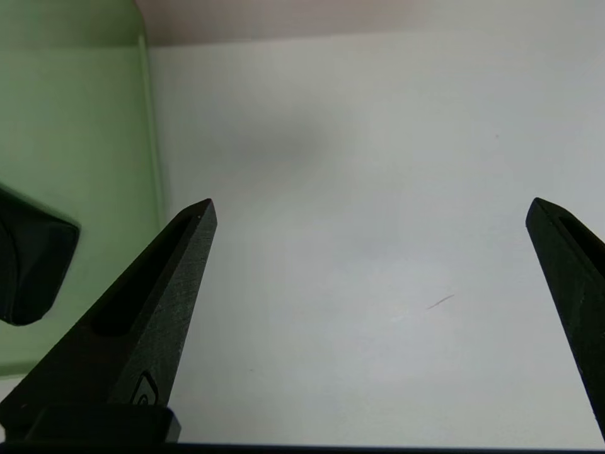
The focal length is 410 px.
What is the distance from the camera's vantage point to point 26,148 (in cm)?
30.4

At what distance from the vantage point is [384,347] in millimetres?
312

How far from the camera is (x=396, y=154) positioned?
0.997 feet

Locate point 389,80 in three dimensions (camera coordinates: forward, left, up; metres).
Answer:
(0.301, -0.065, 0.109)

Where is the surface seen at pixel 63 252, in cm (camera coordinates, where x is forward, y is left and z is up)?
(29.7, 16.5, -1.8)

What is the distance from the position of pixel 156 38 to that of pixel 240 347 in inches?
9.19

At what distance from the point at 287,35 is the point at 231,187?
0.118 metres

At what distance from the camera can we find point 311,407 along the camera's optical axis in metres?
0.315

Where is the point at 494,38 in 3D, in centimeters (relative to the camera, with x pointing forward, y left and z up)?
(29.9, -14.6, 14.3)

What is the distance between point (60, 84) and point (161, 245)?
0.874 ft

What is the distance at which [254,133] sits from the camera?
0.304 metres

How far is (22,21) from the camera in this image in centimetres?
29.9

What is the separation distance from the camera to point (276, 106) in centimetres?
30.2

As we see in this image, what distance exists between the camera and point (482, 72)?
0.985 feet

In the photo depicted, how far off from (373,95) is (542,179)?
0.148 metres

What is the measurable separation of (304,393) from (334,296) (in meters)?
0.079

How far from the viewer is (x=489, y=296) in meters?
0.309

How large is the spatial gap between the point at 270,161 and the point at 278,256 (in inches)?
2.77
